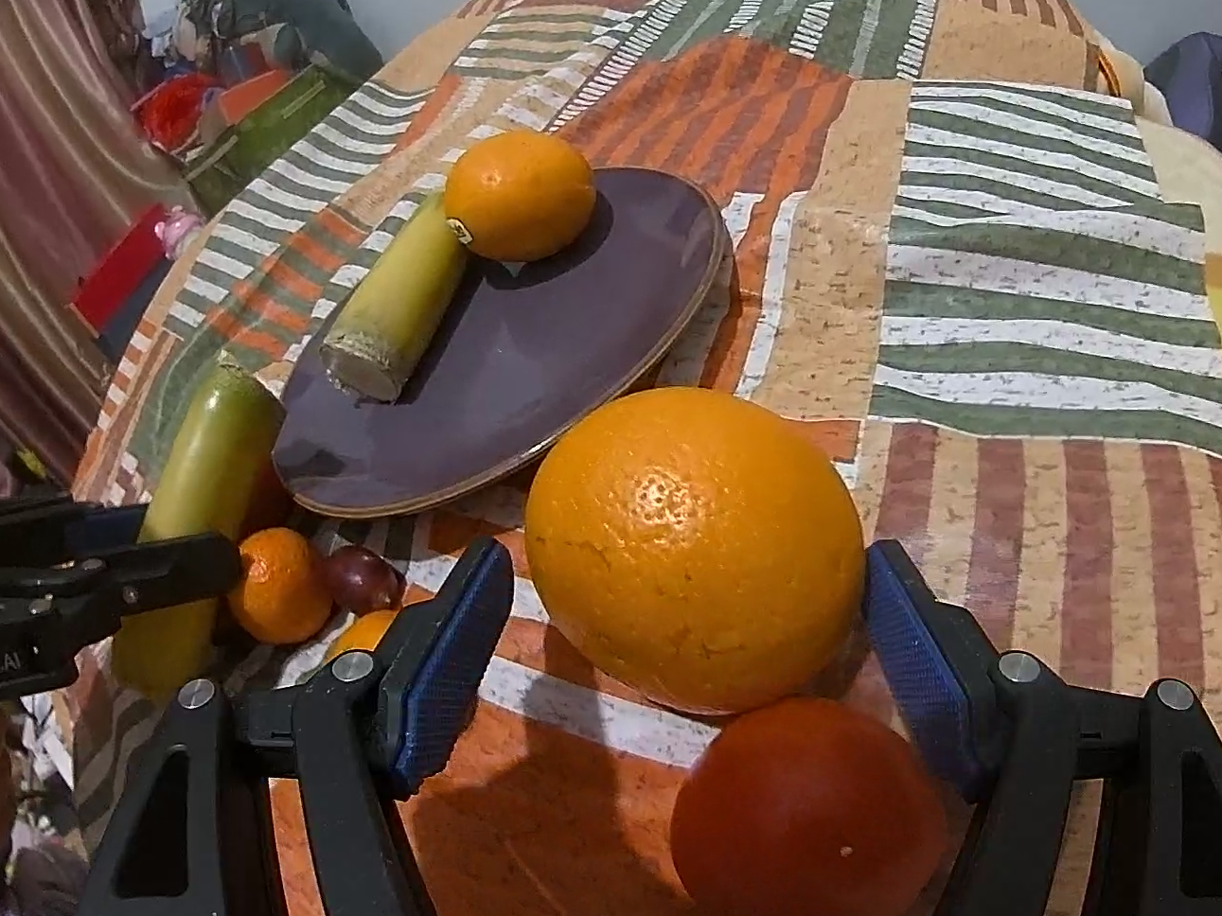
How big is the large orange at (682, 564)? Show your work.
Actual size ≈ 5.5 cm
Opposite edges: (598, 665), (795, 430)
Apparent size = √((795 − 598)² + (665 − 430)²) = 307 px
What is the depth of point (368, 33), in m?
1.22
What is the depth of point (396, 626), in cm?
8.1
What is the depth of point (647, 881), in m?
0.09
